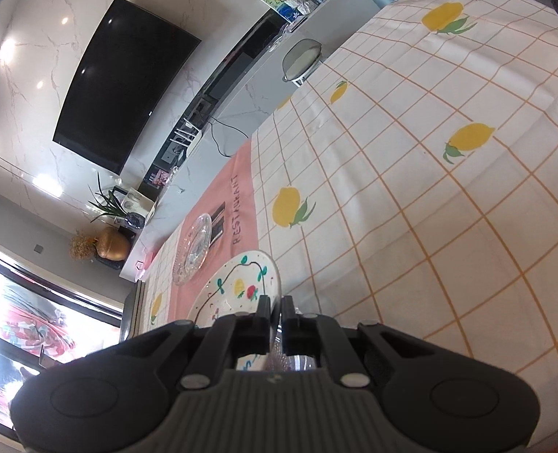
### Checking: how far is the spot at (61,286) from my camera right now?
2.01 metres.

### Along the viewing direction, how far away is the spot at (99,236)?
2.25 metres.

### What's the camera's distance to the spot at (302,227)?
0.28 metres.

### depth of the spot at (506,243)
0.12 metres.

